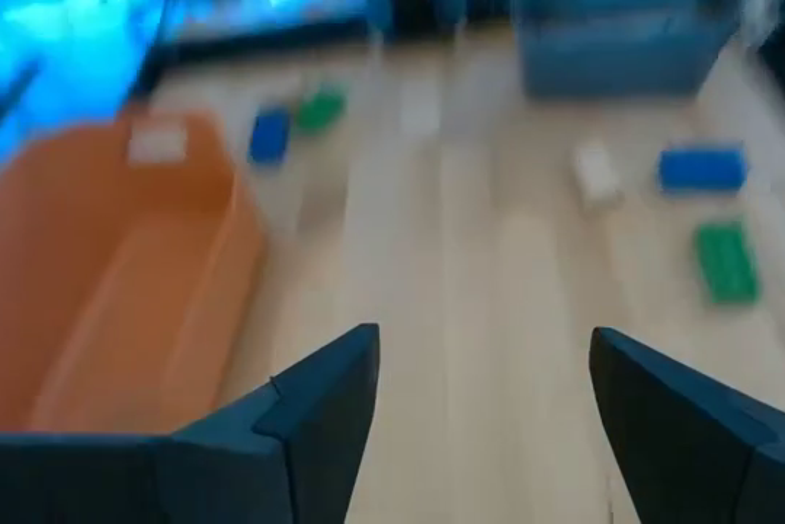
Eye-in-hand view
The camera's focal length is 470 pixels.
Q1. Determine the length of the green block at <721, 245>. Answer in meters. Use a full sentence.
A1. The overall length of the green block at <721, 245> works out to 0.063 m.

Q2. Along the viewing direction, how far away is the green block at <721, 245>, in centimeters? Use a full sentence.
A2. From the viewpoint of this photo, the green block at <721, 245> is 35.1 cm away.

